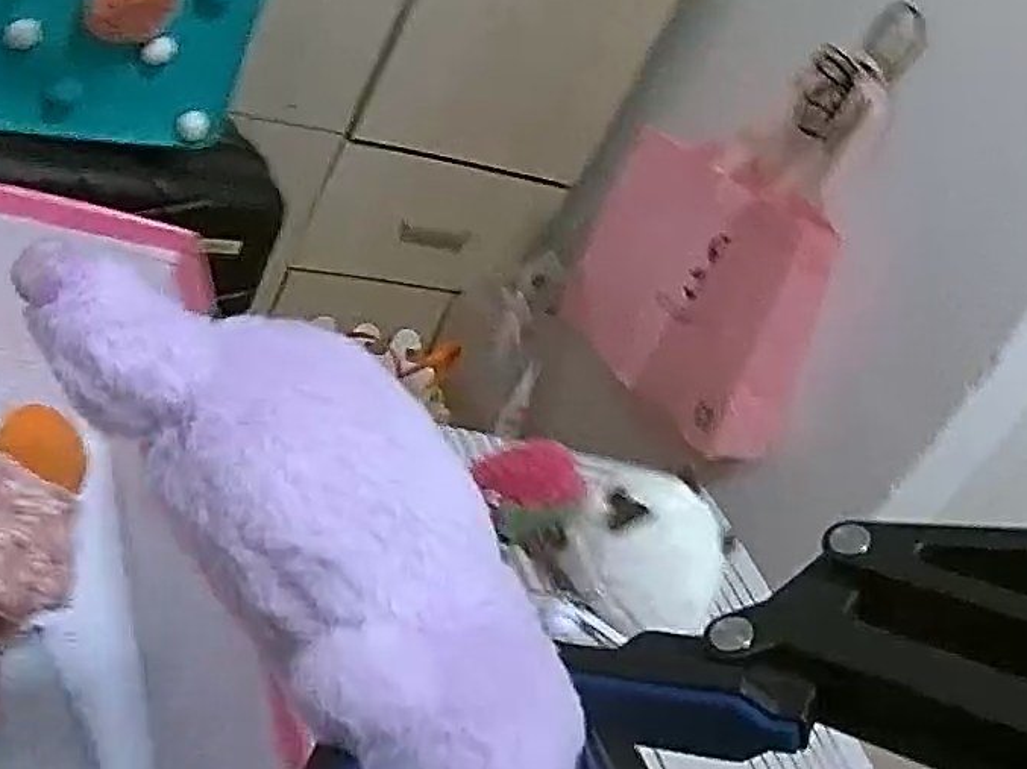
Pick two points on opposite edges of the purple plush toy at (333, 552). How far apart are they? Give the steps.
True size ≈ 3.5 cm
Edge pixels: (240, 618), (460, 464)
Size in the image = √((460 − 240)² + (618 − 464)²) = 269 px
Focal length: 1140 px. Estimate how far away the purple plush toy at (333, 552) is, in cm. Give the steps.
Distance from the camera = focal length × true size / size in the image = 1140 × 3.5 / 269 = 14.8 cm
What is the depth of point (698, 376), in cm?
111.8
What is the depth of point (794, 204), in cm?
106.0
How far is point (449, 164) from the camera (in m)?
1.33
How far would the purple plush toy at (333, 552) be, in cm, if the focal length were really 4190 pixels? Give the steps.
Distance from the camera = focal length × true size / size in the image = 4190 × 3.5 / 269 = 54.5 cm
